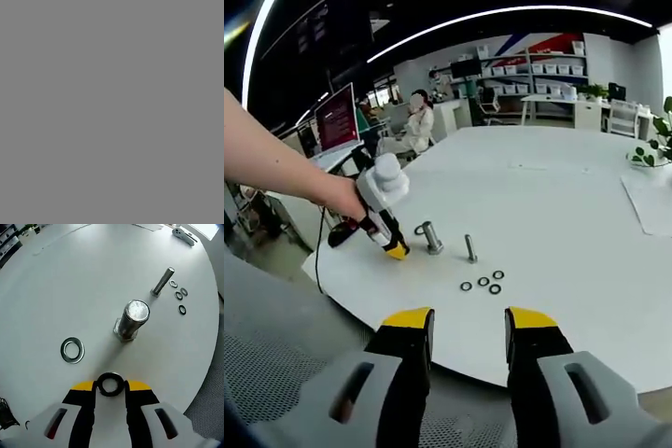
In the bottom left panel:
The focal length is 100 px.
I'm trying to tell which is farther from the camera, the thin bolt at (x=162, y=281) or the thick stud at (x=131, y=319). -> The thin bolt is further.
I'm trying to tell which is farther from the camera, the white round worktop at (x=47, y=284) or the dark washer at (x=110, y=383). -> The white round worktop is further.
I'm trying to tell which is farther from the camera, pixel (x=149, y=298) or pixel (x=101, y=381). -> Pixel (x=149, y=298) is further.
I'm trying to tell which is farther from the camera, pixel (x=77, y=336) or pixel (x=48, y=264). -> Pixel (x=48, y=264) is further.
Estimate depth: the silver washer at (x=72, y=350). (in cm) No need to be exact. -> About 13 centimetres.
